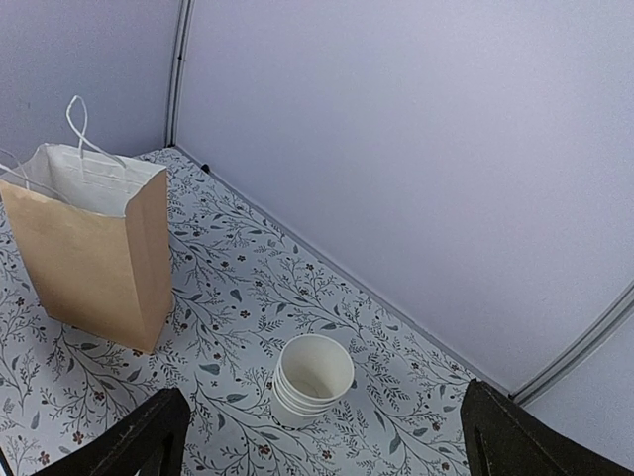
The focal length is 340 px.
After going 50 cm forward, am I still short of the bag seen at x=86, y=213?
No
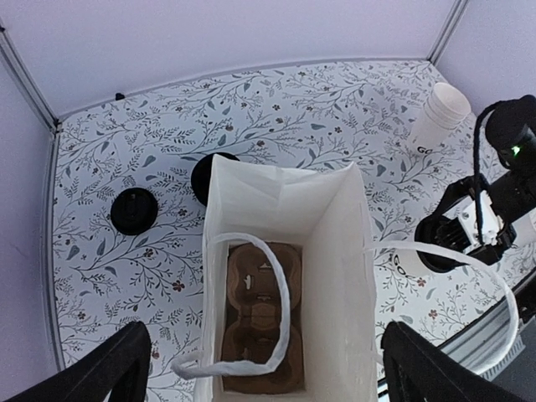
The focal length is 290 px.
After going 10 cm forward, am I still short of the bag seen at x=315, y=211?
Yes
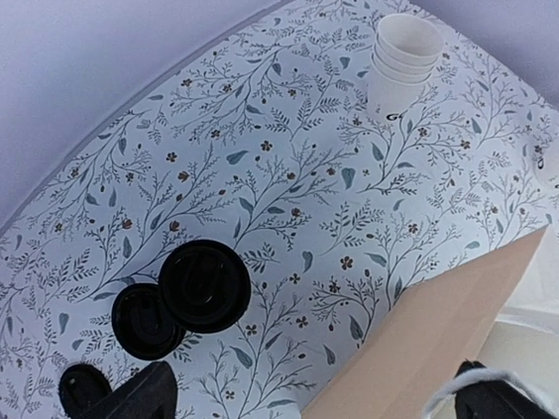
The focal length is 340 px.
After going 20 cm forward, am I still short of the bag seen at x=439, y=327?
No
